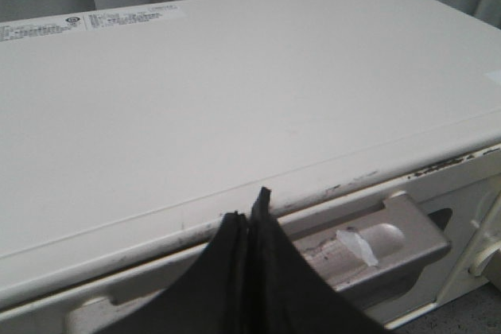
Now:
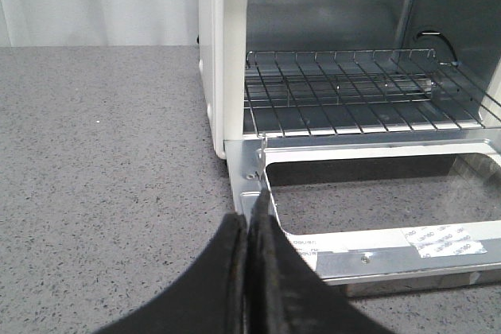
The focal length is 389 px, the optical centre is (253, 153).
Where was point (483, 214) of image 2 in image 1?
out of view
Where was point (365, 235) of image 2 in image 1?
out of view
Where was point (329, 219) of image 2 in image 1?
out of view
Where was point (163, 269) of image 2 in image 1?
out of view
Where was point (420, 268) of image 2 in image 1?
out of view
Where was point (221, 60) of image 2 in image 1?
out of view
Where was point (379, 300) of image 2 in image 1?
out of view
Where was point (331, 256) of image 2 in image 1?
out of view
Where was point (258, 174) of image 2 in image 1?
out of view
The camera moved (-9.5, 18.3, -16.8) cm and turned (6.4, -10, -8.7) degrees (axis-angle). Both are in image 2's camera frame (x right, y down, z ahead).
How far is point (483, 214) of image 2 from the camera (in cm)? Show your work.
In image 1: out of view, so can't triangulate
Depth by eye ≈ 36.2 cm
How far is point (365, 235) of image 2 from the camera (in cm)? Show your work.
In image 1: out of view, so can't triangulate
Depth by eye ≈ 28.3 cm
